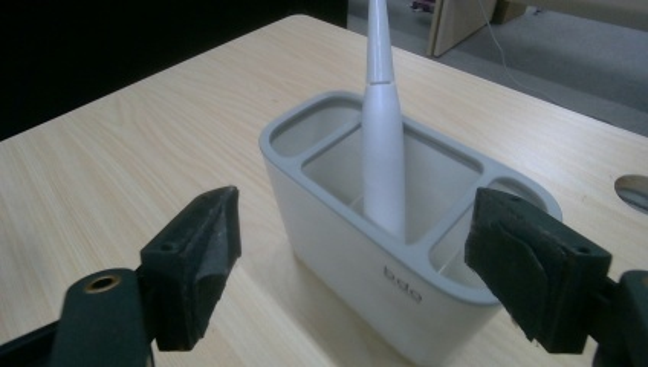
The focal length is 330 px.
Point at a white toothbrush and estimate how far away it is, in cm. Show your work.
Pixel: (379, 144)
Edges: (362, 121), (402, 120)
Span in pixels = √((402 − 362)² + (121 − 120)²) = 40 px
True span ≈ 2.1 cm
Depth = focal length × true span / span in pixels = 330 × 2.1 / 40 = 17.3 cm
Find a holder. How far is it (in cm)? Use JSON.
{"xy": [382, 253], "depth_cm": 14.0}
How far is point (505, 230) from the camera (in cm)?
8.2
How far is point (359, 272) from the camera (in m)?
0.176
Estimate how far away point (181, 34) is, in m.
0.555
